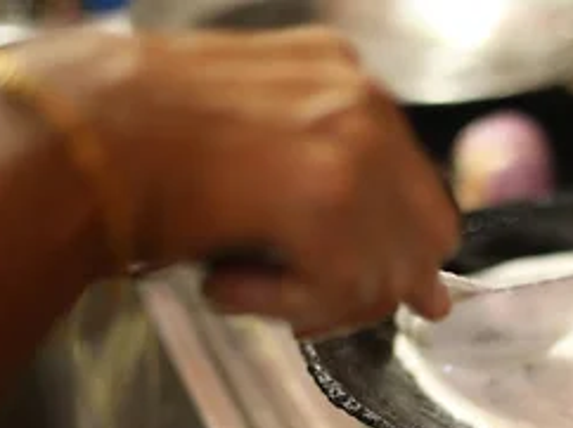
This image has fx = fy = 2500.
What is the true 3D distance from the metal spatula near (472, 313) to the point at (268, 79)?
roughly 6.8 inches
Is the distance from the camera to the gold bangle greater than the distance to the metal spatula near (472, 313)?
No.
Tell me how far into the scene the point at (46, 105) sits, measured from the camera.
I'd say 29.6 inches.
Let me know the depth of the point at (268, 79).
31.0 inches, roughly.
Could you estimate how far the point at (60, 197) is from the camera?
Maybe 29.5 inches.
Depth of the point at (346, 79) from the viewer?
Close to 31.4 inches.
